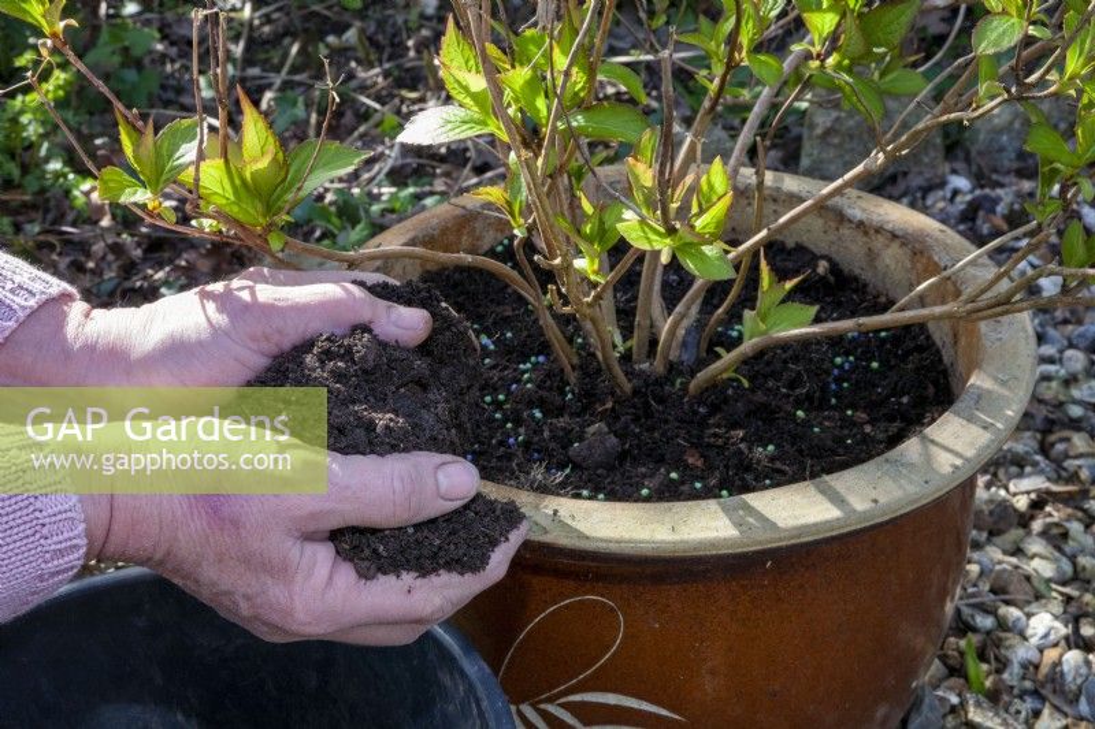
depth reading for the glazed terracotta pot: 40.9 inches
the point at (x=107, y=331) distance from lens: 41.6 inches
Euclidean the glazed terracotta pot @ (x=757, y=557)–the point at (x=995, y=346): 9.1 inches
